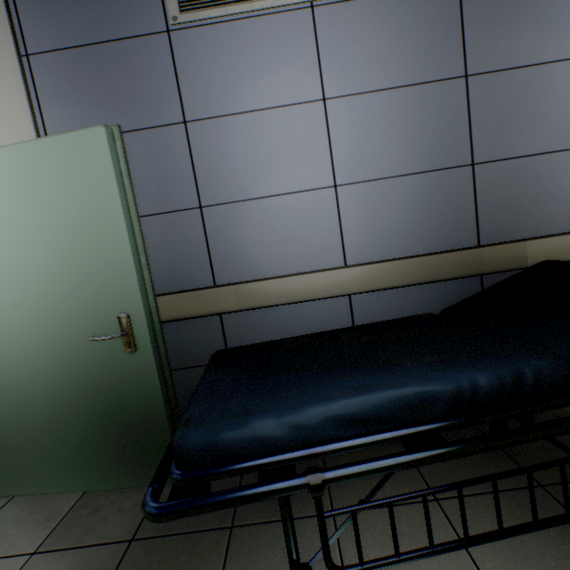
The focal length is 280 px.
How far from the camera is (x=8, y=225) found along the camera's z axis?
1558 millimetres

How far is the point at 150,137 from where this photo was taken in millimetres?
1665

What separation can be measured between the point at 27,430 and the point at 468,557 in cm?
236

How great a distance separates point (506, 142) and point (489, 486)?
73.2 inches

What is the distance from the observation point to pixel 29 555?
4.62 ft

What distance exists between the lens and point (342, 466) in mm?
820

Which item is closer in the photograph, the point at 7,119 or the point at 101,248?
the point at 101,248

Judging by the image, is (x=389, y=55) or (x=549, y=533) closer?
(x=549, y=533)

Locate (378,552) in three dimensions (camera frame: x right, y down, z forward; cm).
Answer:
(39, 111, 118)

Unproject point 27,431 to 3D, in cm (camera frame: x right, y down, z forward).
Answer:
(-155, 88, 172)

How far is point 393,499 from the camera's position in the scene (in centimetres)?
84

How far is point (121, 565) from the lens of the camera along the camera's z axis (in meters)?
1.29

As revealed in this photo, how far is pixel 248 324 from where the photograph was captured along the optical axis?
5.89ft

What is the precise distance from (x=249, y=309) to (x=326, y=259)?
557 mm

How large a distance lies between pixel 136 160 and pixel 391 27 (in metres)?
1.63

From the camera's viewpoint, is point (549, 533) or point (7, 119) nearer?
point (549, 533)

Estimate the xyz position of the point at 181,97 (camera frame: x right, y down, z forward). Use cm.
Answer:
(-60, -108, 164)

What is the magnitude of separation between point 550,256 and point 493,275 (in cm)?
32

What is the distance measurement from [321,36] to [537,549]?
259cm

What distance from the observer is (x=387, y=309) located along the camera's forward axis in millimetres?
1780

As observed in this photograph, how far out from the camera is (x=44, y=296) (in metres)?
1.59
